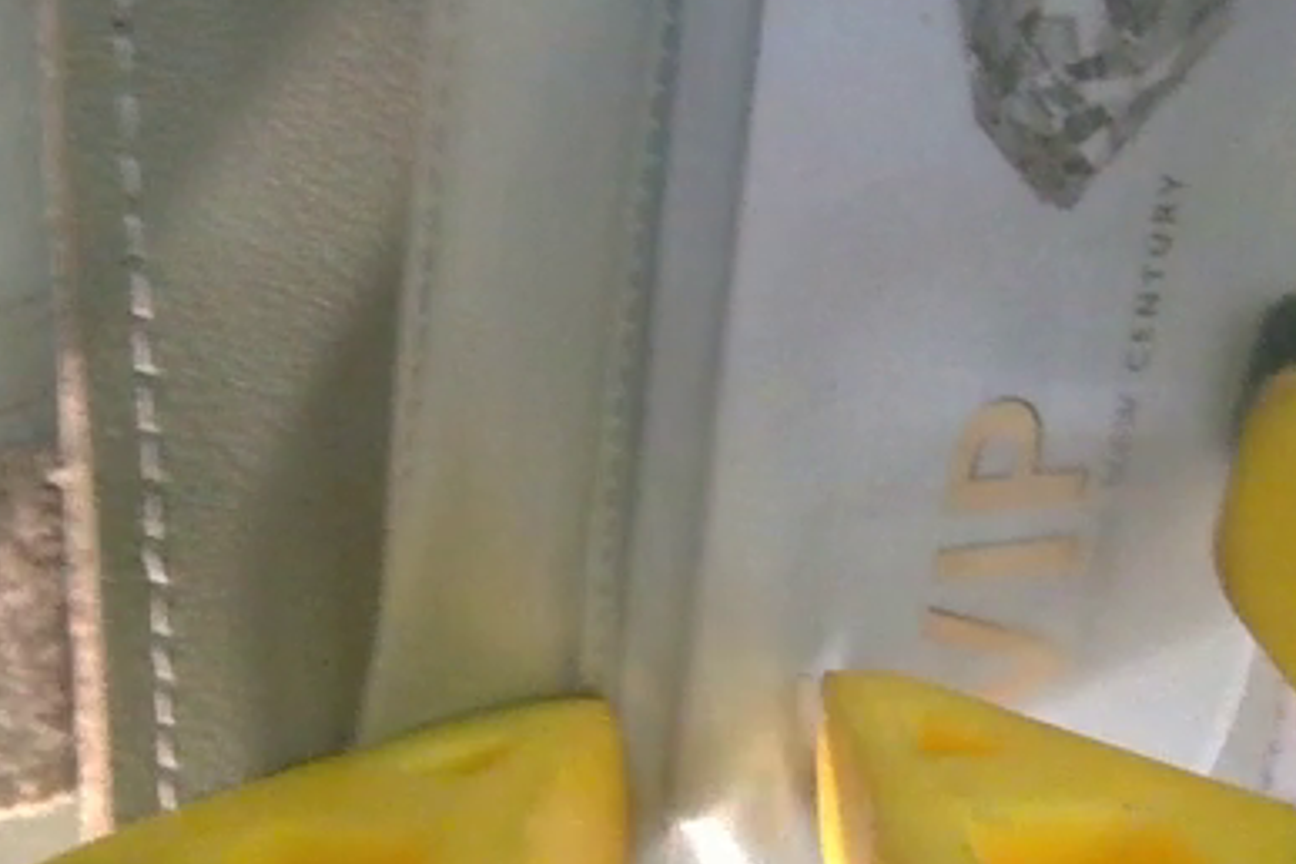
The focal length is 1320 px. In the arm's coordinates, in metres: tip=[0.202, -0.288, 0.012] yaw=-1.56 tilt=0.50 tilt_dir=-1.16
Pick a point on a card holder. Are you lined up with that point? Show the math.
Card holder: pixel (269, 209)
Going straight down, the gripper lands at: (695, 743)
Offset right in the picture: about -0.026 m
Offset up in the picture: about 0.042 m
Picture right, in the arm's axes = (cos(yaw), sin(yaw)) = (cos(-1.56), sin(-1.56)) = (0.011, -1.000)
Picture up, in the arm's axes = (-sin(yaw), cos(yaw)) = (1.000, 0.011)
Move = offset right * picture right + offset up * picture up = -0.026 * (0.011, -1.000) + 0.042 * (1.000, 0.011) = (0.042, 0.026) m
Target = tip + move = (0.202, -0.288) + (0.042, 0.026) = (0.244, -0.262) m
Distance to move = sqrt(0.042^2 + 0.026^2) = 0.049 m
Lined up (within 0.02 m)? 0.049 >= 0.02, so no
